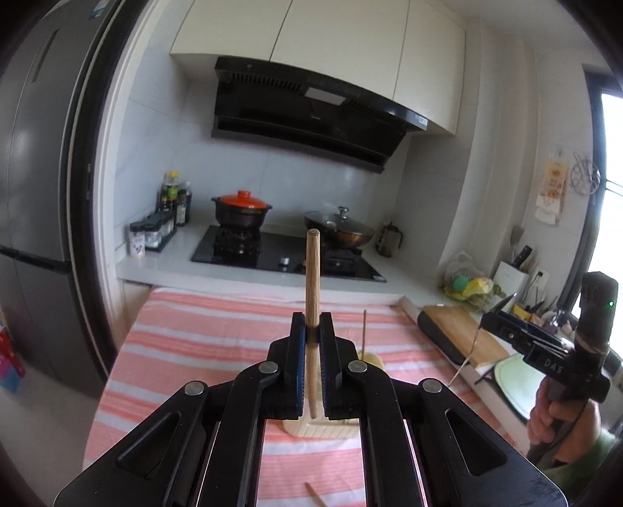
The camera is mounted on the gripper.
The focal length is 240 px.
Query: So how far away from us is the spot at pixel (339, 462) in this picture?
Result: About 0.298 m from the camera.
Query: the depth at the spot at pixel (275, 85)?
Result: 0.760 m, roughly.
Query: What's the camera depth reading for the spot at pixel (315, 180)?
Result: The camera is 1.220 m from the spot at pixel (315, 180).
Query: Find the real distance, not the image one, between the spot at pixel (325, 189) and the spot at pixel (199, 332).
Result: 0.974 m or so.
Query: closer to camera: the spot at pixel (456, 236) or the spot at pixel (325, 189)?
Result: The spot at pixel (456, 236).
